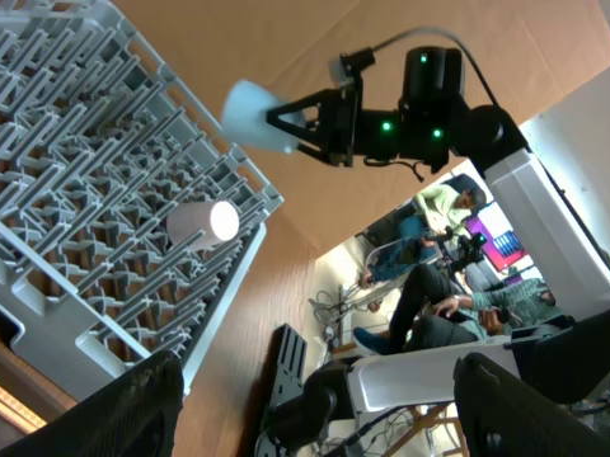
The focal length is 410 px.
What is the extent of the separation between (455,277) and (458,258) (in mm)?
114

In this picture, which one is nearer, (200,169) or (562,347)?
(562,347)

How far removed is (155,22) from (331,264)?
7.789 ft

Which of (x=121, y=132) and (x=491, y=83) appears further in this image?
(x=491, y=83)

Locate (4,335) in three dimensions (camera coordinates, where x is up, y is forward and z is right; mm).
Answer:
(-98, 386, -275)

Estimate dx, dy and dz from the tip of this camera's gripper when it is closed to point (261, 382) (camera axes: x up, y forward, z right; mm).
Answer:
(-202, 538, -69)

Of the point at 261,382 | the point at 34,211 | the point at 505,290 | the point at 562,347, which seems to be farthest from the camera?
the point at 505,290

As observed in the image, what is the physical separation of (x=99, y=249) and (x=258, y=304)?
30.2 cm

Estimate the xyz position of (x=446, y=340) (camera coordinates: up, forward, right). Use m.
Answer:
(-0.488, 1.761, 0.615)

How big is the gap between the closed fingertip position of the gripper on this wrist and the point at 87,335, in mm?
364

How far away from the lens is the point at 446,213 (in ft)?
11.717

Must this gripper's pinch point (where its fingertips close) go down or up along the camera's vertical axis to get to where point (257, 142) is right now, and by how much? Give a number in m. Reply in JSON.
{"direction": "up", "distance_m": 0.138}

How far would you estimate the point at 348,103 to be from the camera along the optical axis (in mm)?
452

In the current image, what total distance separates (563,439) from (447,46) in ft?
2.932

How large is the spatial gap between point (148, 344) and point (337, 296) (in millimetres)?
2470

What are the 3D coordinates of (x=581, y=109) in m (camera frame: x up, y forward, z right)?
(0.997, 3.337, 2.319)

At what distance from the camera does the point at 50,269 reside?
1.161ft

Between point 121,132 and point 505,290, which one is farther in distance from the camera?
point 505,290

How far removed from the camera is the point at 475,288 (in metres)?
2.339

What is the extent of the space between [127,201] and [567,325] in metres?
0.574

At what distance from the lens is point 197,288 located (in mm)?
589

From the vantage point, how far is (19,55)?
55.2 centimetres

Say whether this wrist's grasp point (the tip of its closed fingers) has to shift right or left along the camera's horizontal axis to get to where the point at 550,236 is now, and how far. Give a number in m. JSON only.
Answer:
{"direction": "right", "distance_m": 0.248}

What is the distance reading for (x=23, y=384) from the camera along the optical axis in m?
0.379

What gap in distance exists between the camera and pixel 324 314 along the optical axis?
2.627 meters

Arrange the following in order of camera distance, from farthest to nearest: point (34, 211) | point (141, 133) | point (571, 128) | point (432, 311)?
point (571, 128) → point (432, 311) → point (141, 133) → point (34, 211)

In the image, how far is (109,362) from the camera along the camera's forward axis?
396mm
